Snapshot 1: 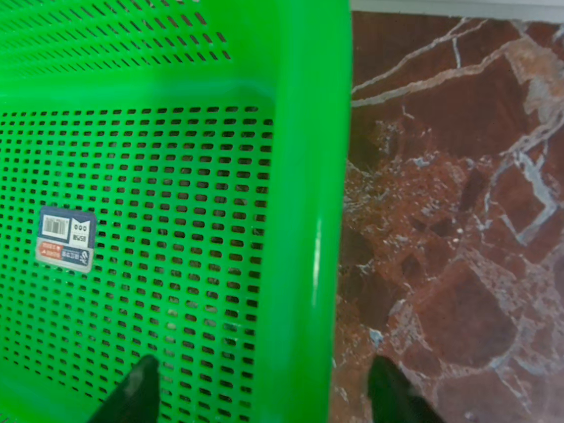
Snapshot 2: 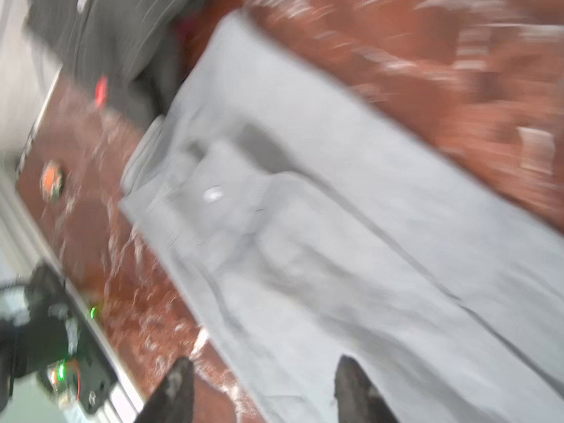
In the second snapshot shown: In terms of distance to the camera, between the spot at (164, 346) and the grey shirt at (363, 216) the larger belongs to the spot at (164, 346).
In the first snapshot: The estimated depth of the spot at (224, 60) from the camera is 16.2 centimeters.
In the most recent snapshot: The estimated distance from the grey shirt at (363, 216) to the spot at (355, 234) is 1.5 centimeters.
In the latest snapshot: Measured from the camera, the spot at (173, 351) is 37.5 centimeters away.
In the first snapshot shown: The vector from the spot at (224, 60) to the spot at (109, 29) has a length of 5.6 centimeters.
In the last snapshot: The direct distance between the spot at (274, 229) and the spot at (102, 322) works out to 27.4 centimeters.
